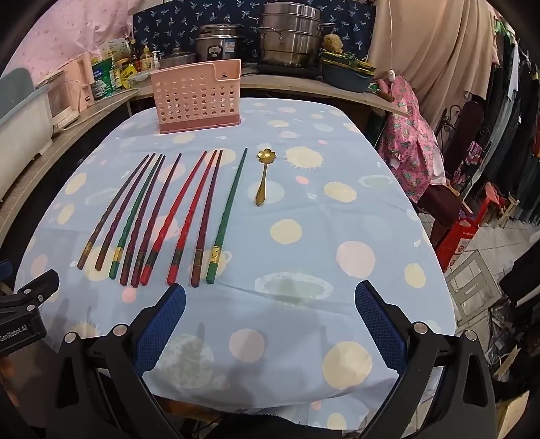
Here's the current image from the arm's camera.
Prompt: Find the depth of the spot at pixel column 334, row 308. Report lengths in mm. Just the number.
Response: 179

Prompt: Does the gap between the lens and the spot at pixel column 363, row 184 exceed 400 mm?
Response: No.

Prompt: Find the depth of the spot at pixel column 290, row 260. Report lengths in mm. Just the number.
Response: 211

